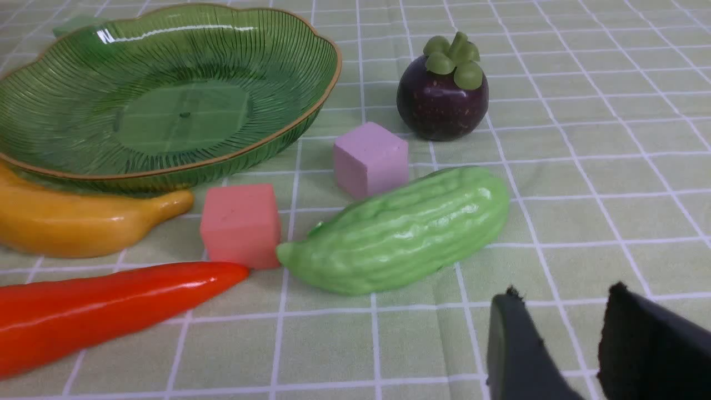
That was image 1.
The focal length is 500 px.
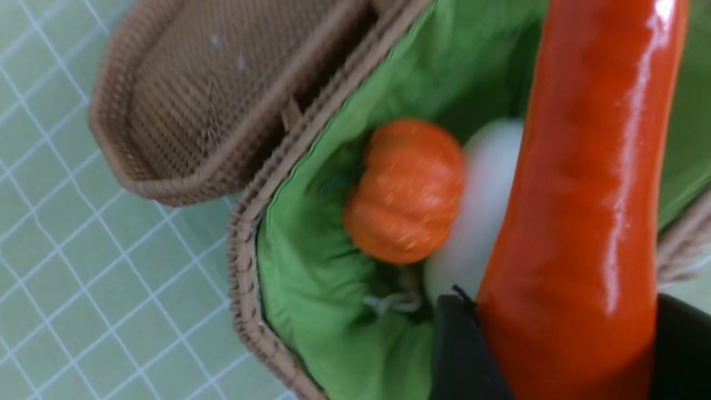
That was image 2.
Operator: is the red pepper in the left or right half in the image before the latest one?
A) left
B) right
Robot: A)
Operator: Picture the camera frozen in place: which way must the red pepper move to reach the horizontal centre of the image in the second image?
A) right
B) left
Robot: B)
